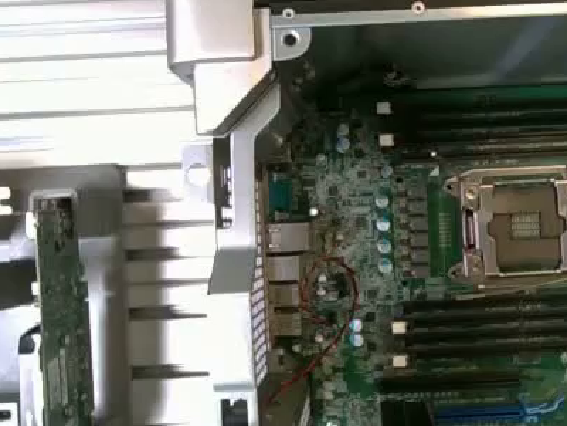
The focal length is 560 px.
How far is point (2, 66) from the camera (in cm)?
38.7
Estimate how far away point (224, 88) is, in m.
0.215
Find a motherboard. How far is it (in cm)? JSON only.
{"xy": [499, 270], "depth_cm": 35.5}
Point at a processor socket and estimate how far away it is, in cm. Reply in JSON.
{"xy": [525, 216], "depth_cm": 35.9}
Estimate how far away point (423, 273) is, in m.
0.353
